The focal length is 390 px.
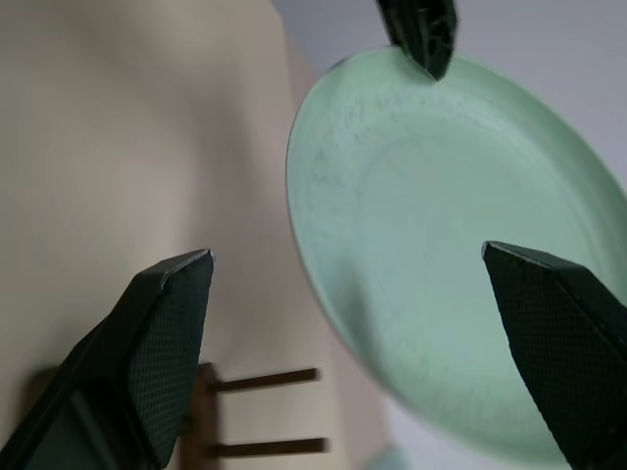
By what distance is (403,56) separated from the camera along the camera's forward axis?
217 millimetres

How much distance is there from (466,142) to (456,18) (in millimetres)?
66

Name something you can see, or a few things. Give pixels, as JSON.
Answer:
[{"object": "plate", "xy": [441, 295]}]

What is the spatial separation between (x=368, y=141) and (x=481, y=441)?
136mm

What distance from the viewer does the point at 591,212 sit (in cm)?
20.4

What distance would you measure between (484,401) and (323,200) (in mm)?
99

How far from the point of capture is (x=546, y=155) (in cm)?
23.2

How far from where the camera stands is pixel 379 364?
0.444ft

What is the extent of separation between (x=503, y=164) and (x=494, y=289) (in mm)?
155

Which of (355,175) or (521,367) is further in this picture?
(355,175)

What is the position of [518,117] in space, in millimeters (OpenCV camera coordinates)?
(130, -72, 237)

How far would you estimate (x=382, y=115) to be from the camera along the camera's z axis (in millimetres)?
204

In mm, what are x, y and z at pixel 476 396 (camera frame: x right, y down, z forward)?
(64, 61, 145)

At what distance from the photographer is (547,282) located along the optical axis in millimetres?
75

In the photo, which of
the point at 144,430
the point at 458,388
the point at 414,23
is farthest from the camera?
the point at 414,23

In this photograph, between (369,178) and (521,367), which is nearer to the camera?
(521,367)

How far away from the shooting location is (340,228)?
0.526 ft

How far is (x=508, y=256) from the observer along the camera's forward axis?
91 millimetres
